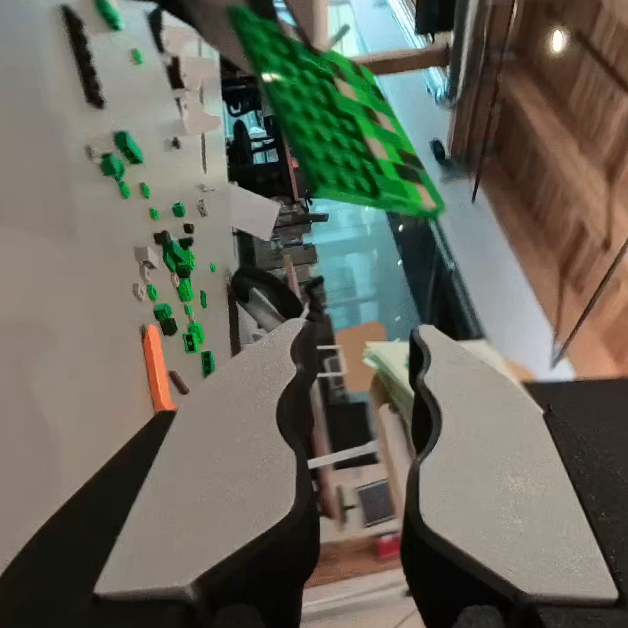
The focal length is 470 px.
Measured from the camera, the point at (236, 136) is 12.9 feet away.
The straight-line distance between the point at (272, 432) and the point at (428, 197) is 0.4 feet.
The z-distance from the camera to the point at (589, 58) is 13.0 feet.
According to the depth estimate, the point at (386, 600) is 10.4 feet from the camera.
